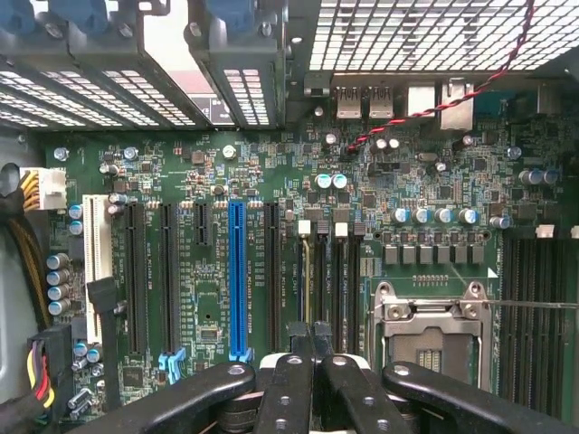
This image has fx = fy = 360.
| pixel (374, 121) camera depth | 20.6 cm |
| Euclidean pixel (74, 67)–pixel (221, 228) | 12.0 cm |
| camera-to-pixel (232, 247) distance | 21.1 cm |
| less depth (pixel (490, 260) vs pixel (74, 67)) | pixel (74, 67) |
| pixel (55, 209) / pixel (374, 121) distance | 19.9 cm |
